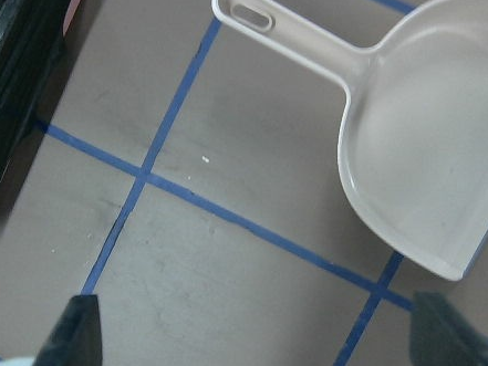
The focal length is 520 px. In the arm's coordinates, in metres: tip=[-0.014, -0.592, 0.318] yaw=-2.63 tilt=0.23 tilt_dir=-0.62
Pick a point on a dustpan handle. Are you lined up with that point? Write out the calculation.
Dustpan handle: at (239, 7)
Spot straight below the gripper: (272, 213)
Offset right in the picture ≈ -0.025 m
Offset up in the picture ≈ 0.178 m
Picture right, in the arm's axes = (cos(yaw), sin(yaw)) = (cos(-2.63), sin(-2.63)) = (-0.872, -0.490)
Picture up, in the arm's axes = (-sin(yaw), cos(yaw)) = (0.490, -0.872)
Move = offset right × picture right + offset up × picture up = -0.025 × (-0.872, -0.490) + 0.178 × (0.490, -0.872) = (0.109, -0.143) m
New position = tip + move = (-0.014, -0.592) + (0.109, -0.143) = (0.095, -0.735) m
Distance to move = √(0.109² + (-0.143)²) = 0.180 m
Lined up (within 0.02 m)? 0.180 ≥ 0.02, so no
